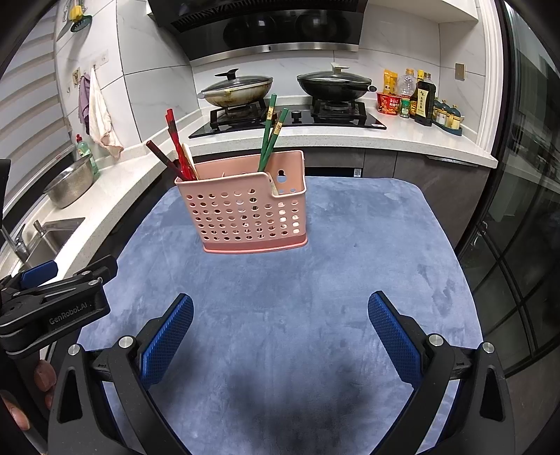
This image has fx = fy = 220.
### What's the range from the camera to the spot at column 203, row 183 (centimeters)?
27.4 cm

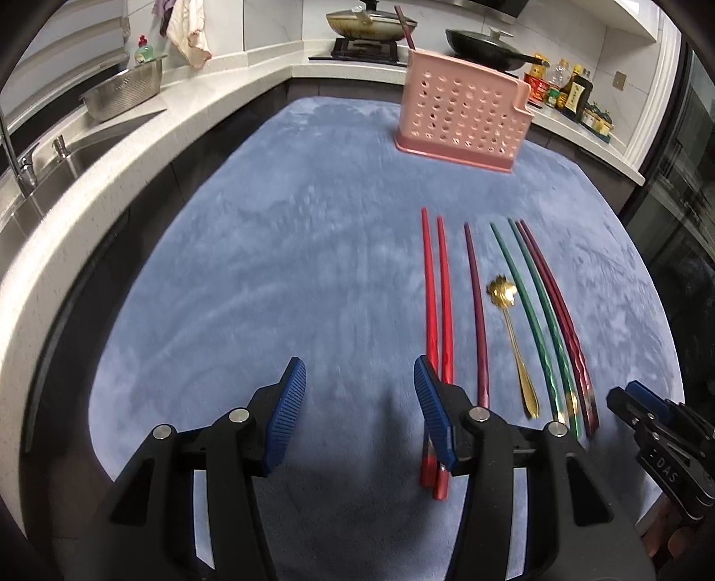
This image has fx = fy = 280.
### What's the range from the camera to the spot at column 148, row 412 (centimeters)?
13.6 cm

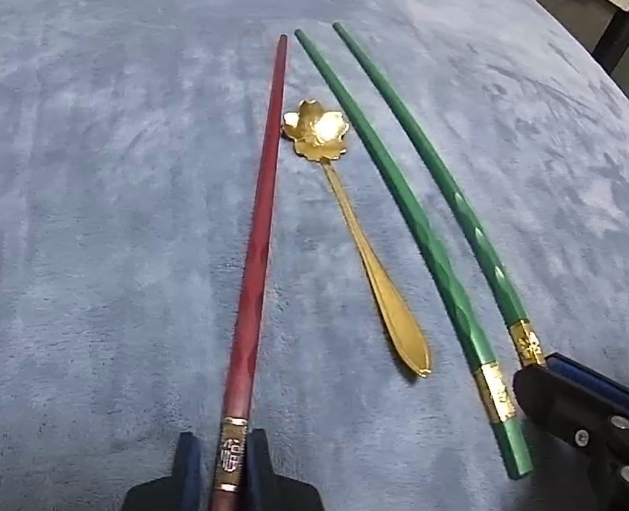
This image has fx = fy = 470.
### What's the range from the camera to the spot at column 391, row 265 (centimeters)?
16.8 cm

